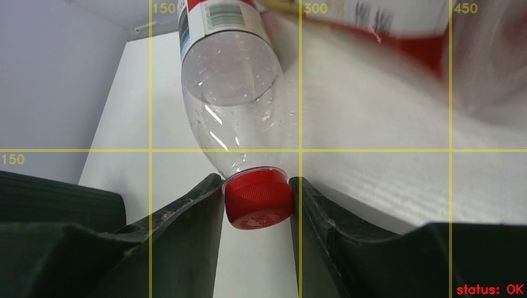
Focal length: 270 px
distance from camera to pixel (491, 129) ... 92 mm
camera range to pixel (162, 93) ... 360 mm
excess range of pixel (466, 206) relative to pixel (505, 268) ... 57 mm
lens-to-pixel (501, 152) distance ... 85 mm
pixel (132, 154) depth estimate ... 393 mm
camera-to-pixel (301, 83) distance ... 168 mm
